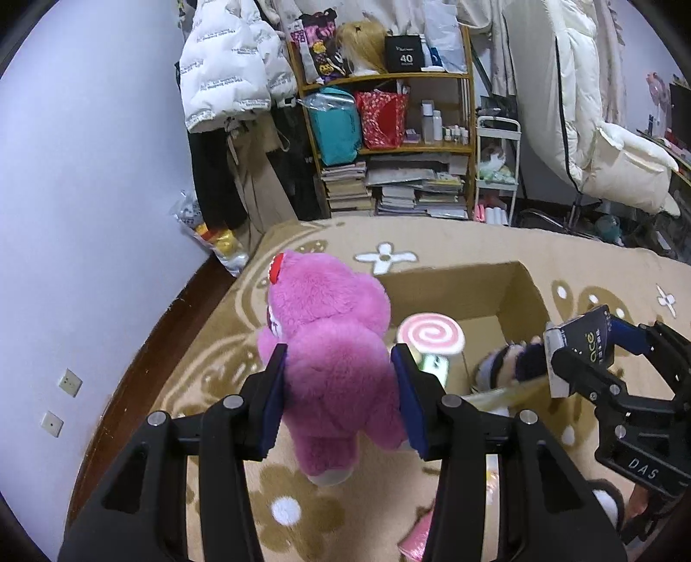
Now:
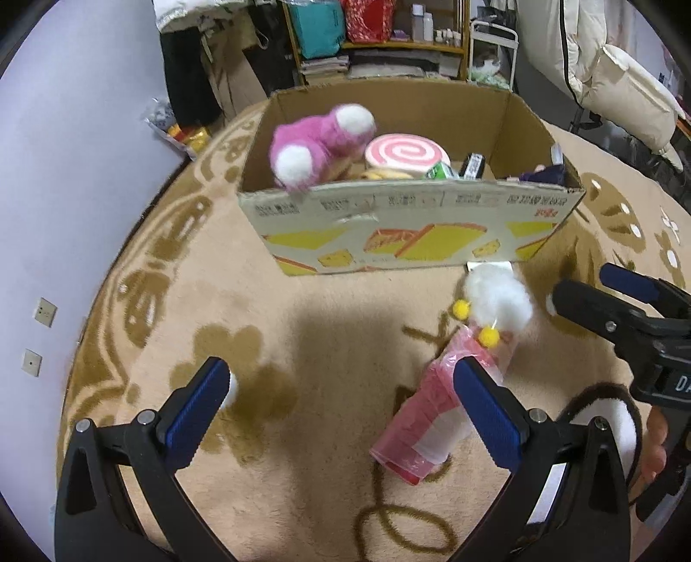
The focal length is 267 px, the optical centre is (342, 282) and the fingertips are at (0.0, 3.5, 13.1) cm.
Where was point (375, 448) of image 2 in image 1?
[401, 545]
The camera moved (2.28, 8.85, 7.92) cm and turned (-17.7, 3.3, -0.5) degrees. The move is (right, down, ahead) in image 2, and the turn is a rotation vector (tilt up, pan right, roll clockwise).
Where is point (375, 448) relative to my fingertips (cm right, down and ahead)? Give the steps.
In image 1: (401, 545)
Lens distortion: too large to triangulate
Depth by eye ~ 15.3 cm
Right of the camera ~ 2.2 cm
Down from the camera ~ 11.1 cm
From the fingertips = (right, down, depth) - fingertips = (2.2, 11.1, 15.3) - (0.0, 3.5, 13.1) = (2.2, 7.6, 2.2) cm
Between the fingers? no
